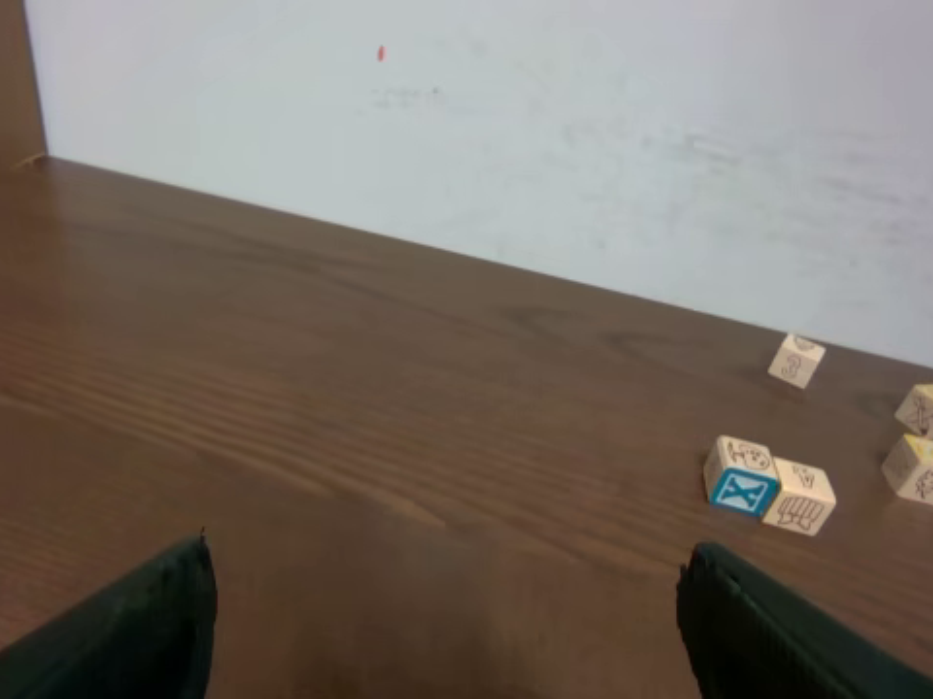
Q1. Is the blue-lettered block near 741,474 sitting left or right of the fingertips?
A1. right

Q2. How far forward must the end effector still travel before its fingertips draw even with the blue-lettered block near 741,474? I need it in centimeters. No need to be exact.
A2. 22

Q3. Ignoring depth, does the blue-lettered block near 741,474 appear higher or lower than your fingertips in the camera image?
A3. higher

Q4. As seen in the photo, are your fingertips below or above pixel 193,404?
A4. below

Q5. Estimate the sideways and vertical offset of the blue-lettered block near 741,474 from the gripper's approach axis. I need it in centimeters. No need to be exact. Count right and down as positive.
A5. (17, 15)

